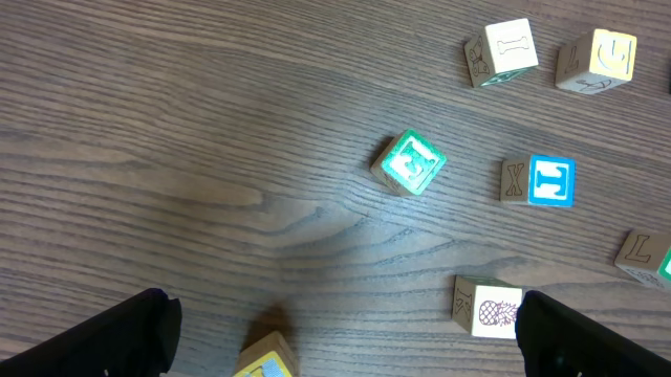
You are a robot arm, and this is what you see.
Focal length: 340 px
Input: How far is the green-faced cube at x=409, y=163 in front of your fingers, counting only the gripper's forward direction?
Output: 0.118m
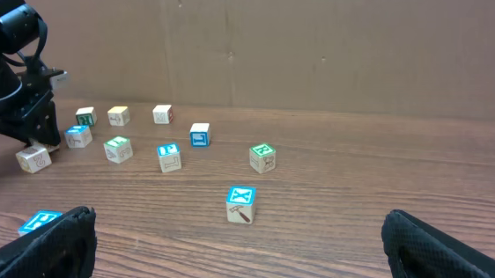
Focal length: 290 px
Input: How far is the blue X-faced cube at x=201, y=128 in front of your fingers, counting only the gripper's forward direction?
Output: 0.369m
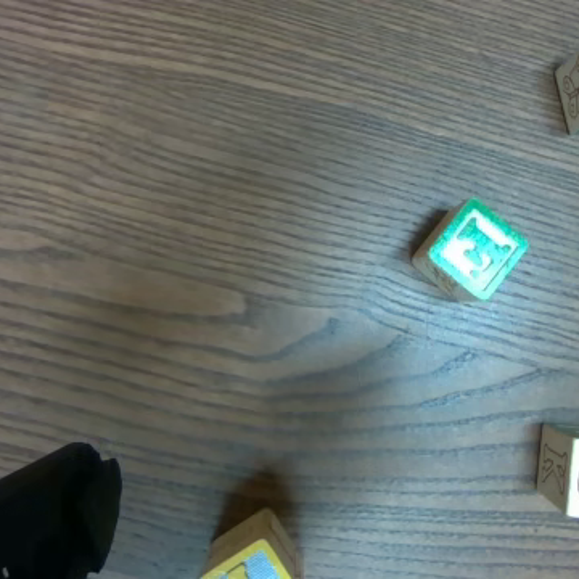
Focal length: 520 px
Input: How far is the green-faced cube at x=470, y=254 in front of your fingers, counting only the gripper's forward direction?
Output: 0.117m
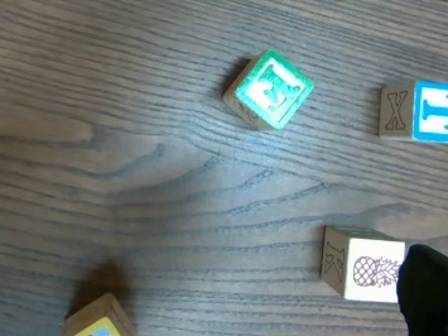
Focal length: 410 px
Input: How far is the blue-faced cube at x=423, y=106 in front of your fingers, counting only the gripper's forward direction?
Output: 0.121m
